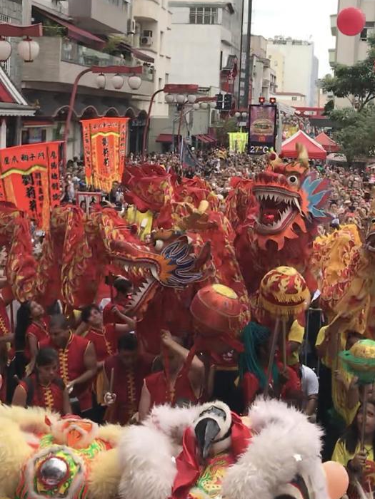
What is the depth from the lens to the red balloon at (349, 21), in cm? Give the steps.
Edges: (350, 7), (350, 36)
Real span parallel to the image plane ≈ 27.1 cm
Span in pixels = 36 - 7 = 29 px
Focal length ≈ 740 px
Depth = focal length * real span / span in pixels = 740 * 27.1 / 29 = 691.5 cm
